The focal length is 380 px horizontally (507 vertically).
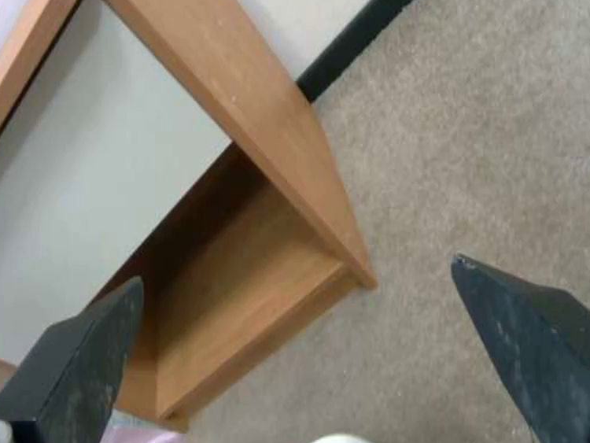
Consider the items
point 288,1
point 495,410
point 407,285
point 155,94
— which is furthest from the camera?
point 288,1

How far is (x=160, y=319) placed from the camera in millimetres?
689

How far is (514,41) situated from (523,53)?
0.023 meters

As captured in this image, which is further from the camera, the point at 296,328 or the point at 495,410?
the point at 296,328

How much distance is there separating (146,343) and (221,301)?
0.154m

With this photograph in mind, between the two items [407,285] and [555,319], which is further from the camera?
[407,285]

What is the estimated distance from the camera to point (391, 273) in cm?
53.4

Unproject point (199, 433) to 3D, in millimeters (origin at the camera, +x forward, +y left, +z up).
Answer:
(624, 160, -267)

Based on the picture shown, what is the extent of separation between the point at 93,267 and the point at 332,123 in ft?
1.504

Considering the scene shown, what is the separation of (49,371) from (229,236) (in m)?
0.592

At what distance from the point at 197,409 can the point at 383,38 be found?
600mm

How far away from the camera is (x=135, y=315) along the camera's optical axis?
113 millimetres

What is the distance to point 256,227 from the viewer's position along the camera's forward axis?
633 millimetres

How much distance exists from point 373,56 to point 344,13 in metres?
0.078

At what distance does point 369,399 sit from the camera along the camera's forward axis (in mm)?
485

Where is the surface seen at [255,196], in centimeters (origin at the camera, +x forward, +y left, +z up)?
(66.2, 6.9, 3.2)

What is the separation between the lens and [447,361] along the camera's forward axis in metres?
0.447

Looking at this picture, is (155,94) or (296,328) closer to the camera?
(155,94)

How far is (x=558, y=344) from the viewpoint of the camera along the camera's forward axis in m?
0.081

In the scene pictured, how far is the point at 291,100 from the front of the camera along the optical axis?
599mm

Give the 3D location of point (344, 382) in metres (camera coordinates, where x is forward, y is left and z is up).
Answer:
(0.514, -0.065, -0.162)

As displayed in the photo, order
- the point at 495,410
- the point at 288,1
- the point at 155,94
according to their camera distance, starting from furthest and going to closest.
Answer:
the point at 288,1, the point at 495,410, the point at 155,94

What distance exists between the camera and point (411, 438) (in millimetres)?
434
